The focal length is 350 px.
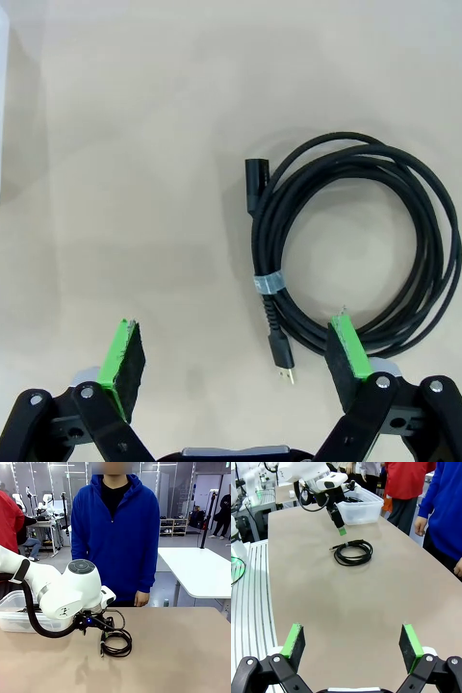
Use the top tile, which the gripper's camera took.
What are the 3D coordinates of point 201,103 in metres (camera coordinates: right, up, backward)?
(-0.019, 0.082, -0.213)

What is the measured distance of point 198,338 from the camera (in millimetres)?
216

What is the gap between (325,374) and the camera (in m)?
0.22

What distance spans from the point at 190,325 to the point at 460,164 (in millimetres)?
221

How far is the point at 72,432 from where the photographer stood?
9.2 cm

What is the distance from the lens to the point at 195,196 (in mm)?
214

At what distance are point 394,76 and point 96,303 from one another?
25.8 cm

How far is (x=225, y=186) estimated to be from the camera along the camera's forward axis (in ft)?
0.70

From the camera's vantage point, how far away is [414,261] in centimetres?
21.1

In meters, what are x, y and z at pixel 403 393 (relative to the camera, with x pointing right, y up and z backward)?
(0.056, -0.053, -0.095)

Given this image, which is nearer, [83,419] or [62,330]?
[83,419]

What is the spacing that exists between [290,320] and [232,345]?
4.3 centimetres

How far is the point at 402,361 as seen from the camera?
0.706ft

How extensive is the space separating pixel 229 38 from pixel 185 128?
0.07m

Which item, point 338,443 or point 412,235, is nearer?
point 338,443

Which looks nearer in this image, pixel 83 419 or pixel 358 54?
pixel 83 419

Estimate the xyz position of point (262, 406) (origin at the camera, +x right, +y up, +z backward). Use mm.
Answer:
(21, -120, -217)

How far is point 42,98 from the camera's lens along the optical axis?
214 millimetres

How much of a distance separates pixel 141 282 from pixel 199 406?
95mm

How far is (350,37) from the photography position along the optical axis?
0.690ft

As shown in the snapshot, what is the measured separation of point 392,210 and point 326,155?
0.204ft
